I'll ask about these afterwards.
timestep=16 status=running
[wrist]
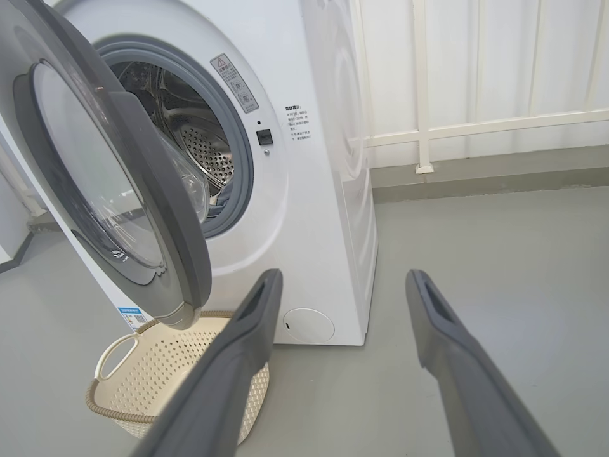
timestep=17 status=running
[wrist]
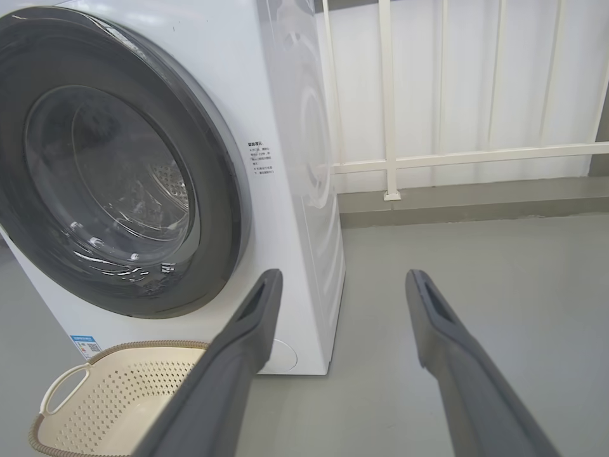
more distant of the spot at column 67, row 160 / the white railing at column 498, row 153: The white railing at column 498, row 153
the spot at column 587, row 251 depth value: 80 cm
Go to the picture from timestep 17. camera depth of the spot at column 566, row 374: 50 cm
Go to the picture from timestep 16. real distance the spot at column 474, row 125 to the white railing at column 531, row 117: 19 cm
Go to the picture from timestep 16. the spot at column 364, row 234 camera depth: 66 cm
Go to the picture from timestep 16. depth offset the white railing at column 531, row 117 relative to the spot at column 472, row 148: -14 cm
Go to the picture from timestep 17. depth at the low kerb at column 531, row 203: 102 cm
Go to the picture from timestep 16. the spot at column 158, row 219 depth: 30 cm
